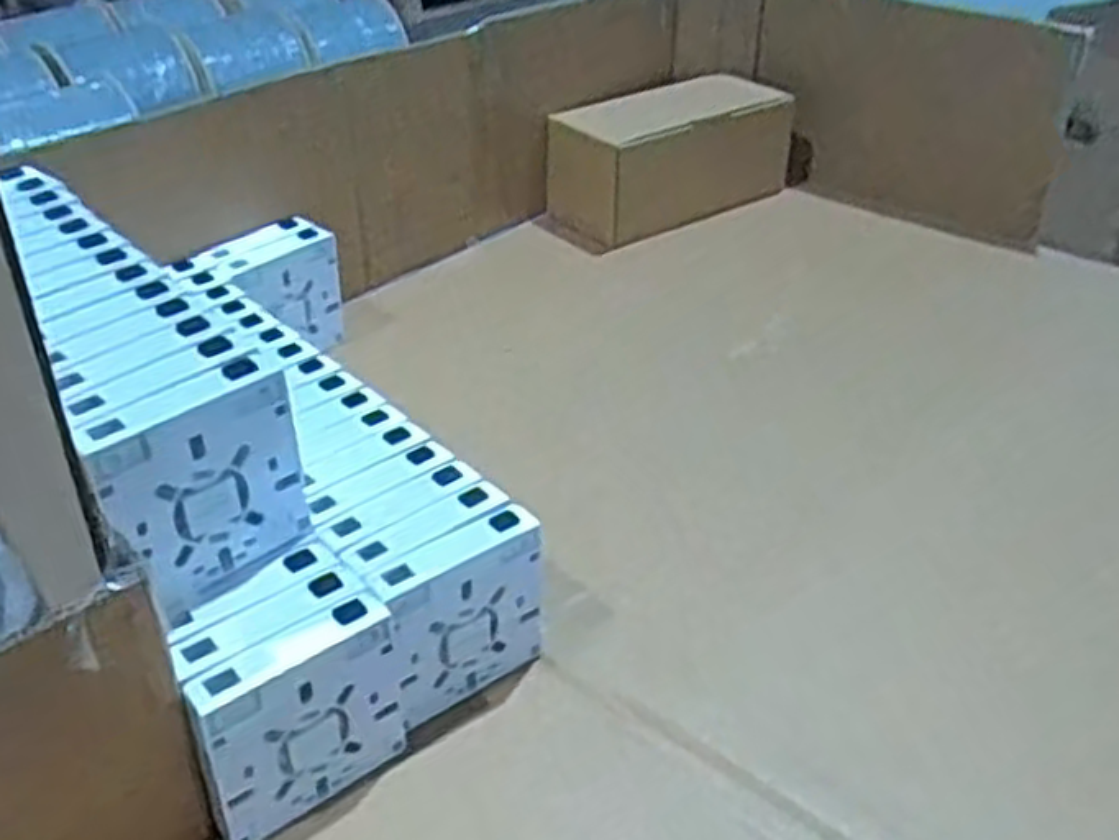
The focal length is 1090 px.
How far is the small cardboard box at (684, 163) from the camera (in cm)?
97.2
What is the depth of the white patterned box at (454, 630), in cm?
51.2
